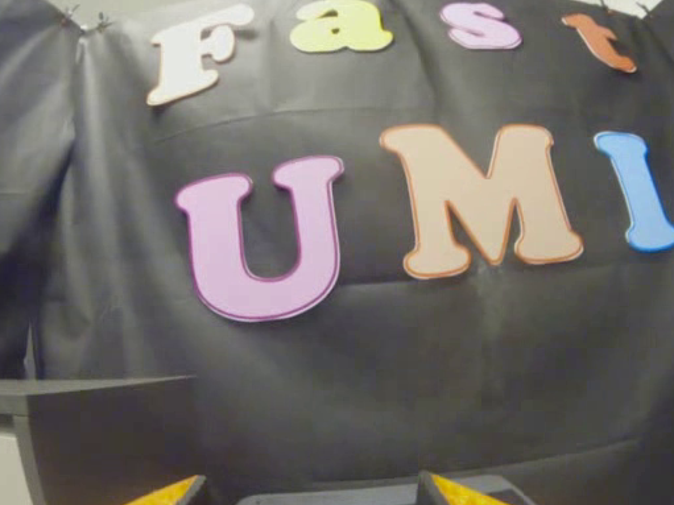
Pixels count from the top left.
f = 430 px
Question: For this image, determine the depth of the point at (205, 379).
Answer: 21.8 inches

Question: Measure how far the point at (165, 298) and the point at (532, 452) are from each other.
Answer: 22.9 inches

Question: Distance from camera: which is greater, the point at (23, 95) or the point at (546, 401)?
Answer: the point at (23, 95)

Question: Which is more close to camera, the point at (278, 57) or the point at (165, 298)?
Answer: the point at (165, 298)

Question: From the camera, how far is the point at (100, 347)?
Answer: 23.0 inches

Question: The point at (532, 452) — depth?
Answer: 19.1 inches

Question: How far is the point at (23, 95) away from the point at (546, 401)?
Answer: 43.3 inches

